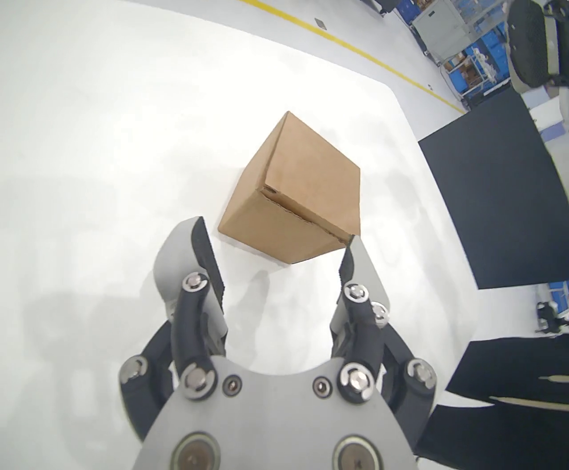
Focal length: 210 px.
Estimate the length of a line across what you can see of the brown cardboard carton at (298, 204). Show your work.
Real span ≈ 10.8 cm
Edges: (263, 252), (338, 151)
Span in pixels = √((338 − 263)² + (252 − 151)²) = 126 px
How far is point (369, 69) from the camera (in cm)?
224.3
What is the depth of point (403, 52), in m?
3.241
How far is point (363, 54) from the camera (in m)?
2.279
